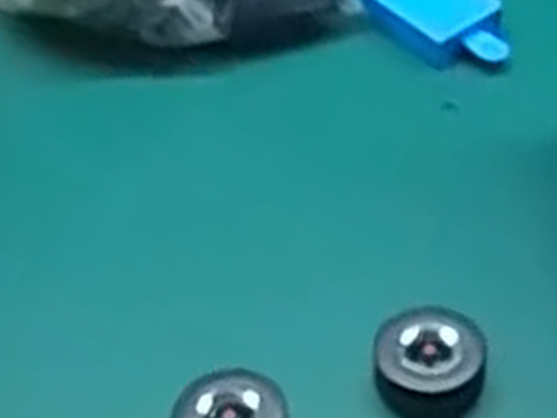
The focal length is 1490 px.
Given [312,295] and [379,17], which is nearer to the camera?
[312,295]

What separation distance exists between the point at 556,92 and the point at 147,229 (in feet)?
0.568

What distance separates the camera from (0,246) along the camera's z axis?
55.7 centimetres

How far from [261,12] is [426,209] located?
0.389 feet

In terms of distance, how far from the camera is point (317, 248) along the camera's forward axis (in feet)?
1.813

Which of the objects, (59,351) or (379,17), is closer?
(59,351)

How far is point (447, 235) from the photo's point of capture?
55.2 centimetres

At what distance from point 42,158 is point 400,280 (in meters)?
0.154

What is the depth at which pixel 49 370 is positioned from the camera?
0.516 meters

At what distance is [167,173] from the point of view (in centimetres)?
58.8

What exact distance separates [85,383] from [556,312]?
165 millimetres

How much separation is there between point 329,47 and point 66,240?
0.147 m

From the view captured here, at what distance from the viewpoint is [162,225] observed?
0.566 meters

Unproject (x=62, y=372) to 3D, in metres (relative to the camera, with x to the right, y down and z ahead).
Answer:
(-0.074, 0.056, 0.515)

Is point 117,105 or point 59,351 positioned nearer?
point 59,351

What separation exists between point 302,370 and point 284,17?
0.177 m

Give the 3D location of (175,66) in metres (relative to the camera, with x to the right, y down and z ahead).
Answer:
(-0.044, -0.061, 0.640)

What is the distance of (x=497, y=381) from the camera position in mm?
506

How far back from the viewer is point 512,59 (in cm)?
61.0

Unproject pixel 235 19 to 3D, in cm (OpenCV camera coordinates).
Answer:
(-1.8, -7.8, 61.6)

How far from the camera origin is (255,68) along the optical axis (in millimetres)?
629
